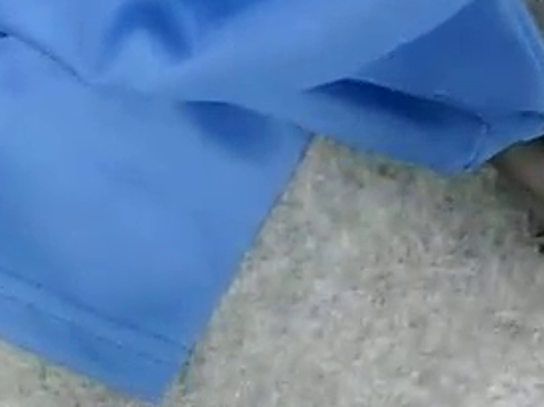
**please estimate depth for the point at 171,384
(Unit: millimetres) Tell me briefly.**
The point at 171,384 has a depth from the camera of 241 mm.

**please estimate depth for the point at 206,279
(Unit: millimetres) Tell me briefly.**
The point at 206,279 has a depth from the camera of 242 mm.

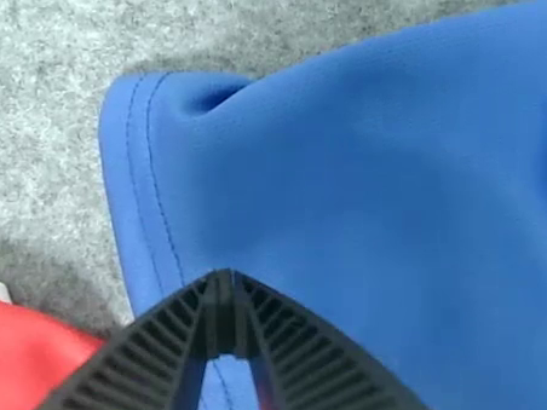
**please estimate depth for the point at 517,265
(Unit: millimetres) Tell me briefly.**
The point at 517,265 has a depth from the camera of 146 mm.

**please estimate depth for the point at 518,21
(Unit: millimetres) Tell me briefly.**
The point at 518,21 has a depth from the camera of 140 mm.

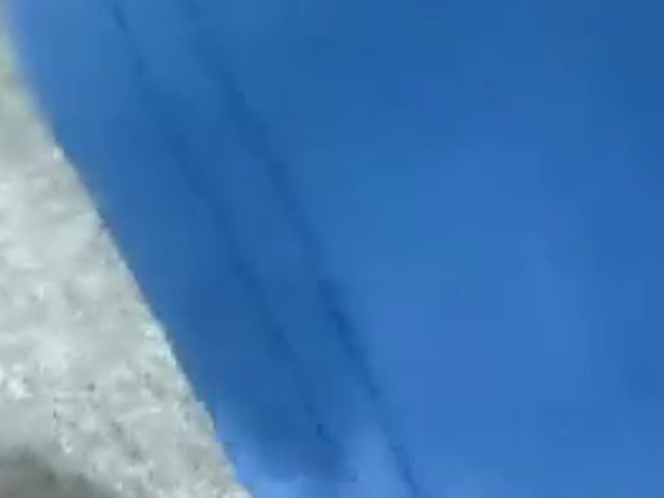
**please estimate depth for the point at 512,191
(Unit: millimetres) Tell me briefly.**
The point at 512,191 has a depth from the camera of 132 mm.

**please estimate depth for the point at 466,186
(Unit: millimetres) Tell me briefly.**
The point at 466,186 has a depth from the camera of 133 mm.

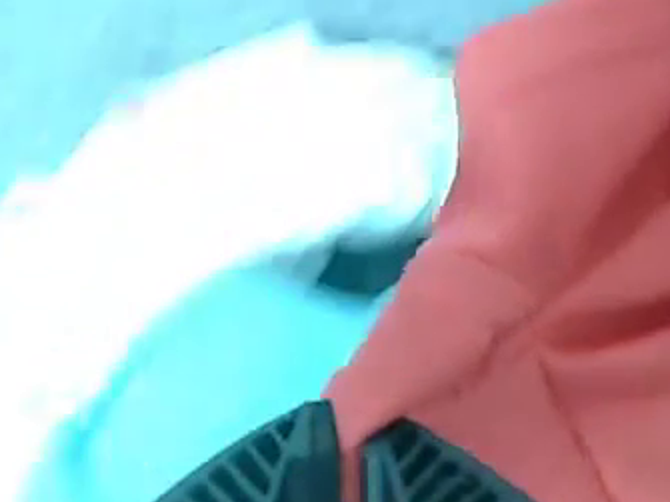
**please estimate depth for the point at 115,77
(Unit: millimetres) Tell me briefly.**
The point at 115,77 has a depth from the camera of 347 mm.

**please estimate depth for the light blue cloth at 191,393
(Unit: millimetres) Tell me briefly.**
The light blue cloth at 191,393 has a depth from the camera of 249 mm.

